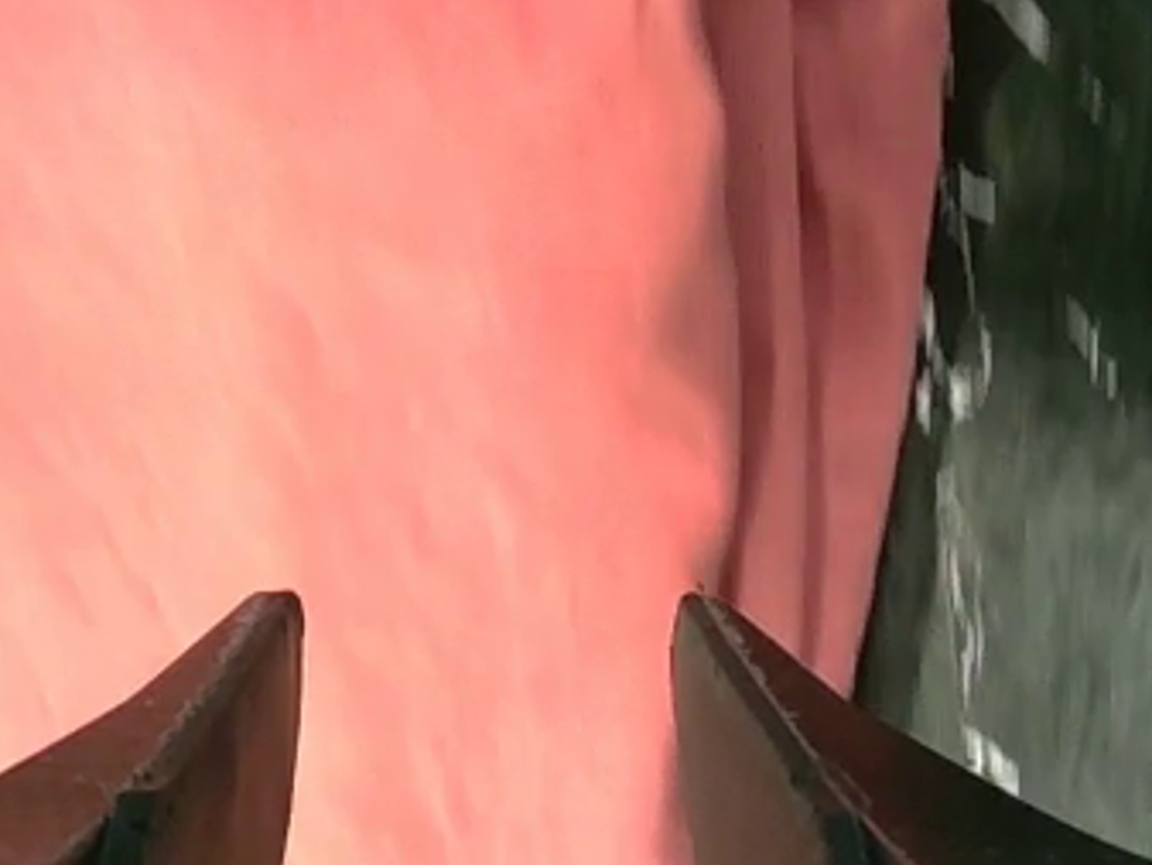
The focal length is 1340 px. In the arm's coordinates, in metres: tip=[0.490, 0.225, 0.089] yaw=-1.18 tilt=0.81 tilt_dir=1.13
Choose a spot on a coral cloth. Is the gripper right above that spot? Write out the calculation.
Coral cloth: pixel (411, 234)
Spot straight below the gripper: (663, 511)
Offset right in the image ≈ -0.041 m
Offset up in the image ≈ 0.035 m
Image right, in the arm's axes = (cos(yaw), sin(yaw)) = (cos(-1.18), sin(-1.18)) = (0.381, -0.925)
Image up, in the arm's axes = (-sin(yaw), cos(yaw)) = (0.925, 0.381)
Move = offset right × image right + offset up × image up = -0.041 × (0.381, -0.925) + 0.035 × (0.925, 0.381) = (0.017, 0.051) m
New position = tip + move = (0.490, 0.225) + (0.017, 0.051) = (0.507, 0.276) m
Length of the move = √(0.017² + 0.051²) = 0.054 m
Lined up (within 0.02 m)? 0.054 ≥ 0.02, so no
